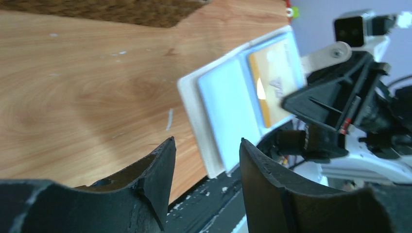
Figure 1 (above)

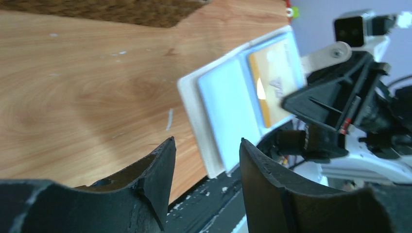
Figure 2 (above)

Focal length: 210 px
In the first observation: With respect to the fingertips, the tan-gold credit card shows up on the right side of the frame.
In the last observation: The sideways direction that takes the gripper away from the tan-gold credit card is left.
